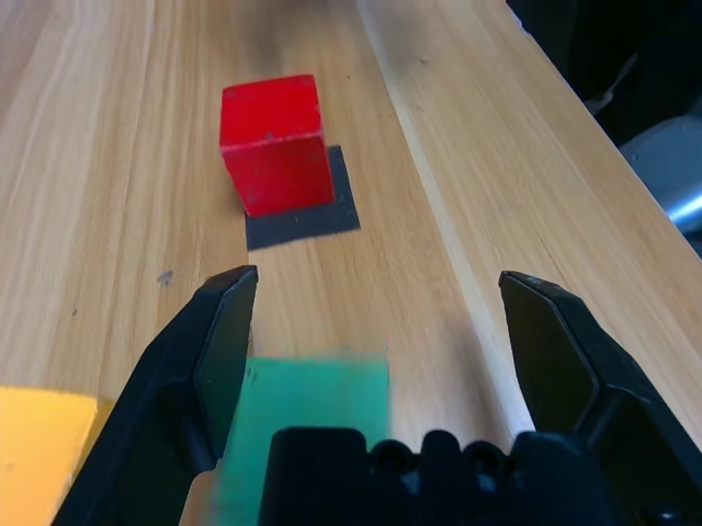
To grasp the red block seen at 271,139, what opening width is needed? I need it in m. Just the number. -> 0.040
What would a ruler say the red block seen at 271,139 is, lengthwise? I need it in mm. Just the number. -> 57
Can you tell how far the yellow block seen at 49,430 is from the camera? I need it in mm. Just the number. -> 113
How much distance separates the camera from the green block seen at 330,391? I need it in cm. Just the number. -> 15.4
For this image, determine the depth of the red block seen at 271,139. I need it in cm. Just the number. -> 16.9
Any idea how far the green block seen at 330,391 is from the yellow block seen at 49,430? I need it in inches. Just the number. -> 3.3
